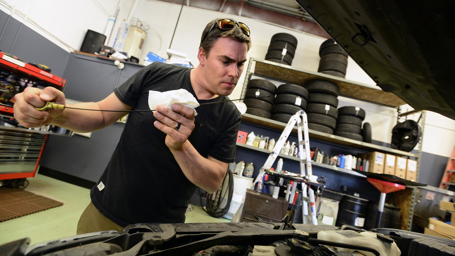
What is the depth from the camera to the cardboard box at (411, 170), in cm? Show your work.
Opposite edges: (412, 159), (411, 181)
Physical span parallel to the image plane ≈ 34.3 cm
Span in pixels = √((412 - 411)² + (181 - 159)²) = 22 px
Focal length ≈ 200 px
Distance = focal length × physical span / span in pixels = 200 × 34.3 / 22 = 311.8 cm
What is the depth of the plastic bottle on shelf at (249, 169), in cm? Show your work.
Opposite edges: (251, 162), (247, 177)
Physical span parallel to the image plane ≈ 27.8 cm
Span in pixels = √((251 - 247)² + (177 - 162)²) = 16 px
Distance = focal length × physical span / span in pixels = 200 × 27.8 / 16 = 347.5 cm
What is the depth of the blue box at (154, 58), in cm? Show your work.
Opposite edges: (143, 63), (166, 60)
Physical span parallel to the image plane ≈ 38.7 cm
Span in pixels = √((166 - 143)² + (63 - 60)²) = 23 px
Distance = focal length × physical span / span in pixels = 200 × 38.7 / 23 = 336.5 cm
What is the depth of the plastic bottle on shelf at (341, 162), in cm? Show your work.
Opposite edges: (341, 154), (340, 167)
Physical span parallel to the image plane ≈ 23.1 cm
Span in pixels = √((341 - 340)² + (167 - 154)²) = 13 px
Distance = focal length × physical span / span in pixels = 200 × 23.1 / 13 = 355.4 cm
